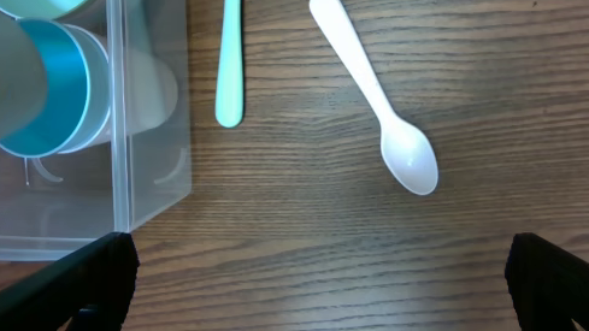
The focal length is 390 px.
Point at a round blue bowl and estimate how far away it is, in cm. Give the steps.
Pixel: (36, 142)
Edge pixels: (36, 157), (60, 24)
Span in the image = sqrt((60 - 36)^2 + (157 - 24)^2) = 135 px
Physical span: about 7.0 cm
Depth = focal length * physical span / span in the image = 390 * 7.0 / 135 = 20.2 cm
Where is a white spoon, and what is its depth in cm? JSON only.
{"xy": [406, 148], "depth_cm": 26.7}
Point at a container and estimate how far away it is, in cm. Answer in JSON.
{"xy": [60, 199], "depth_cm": 32.9}
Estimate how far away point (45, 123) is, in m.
0.199
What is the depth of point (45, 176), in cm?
33.7
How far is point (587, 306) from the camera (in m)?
0.067
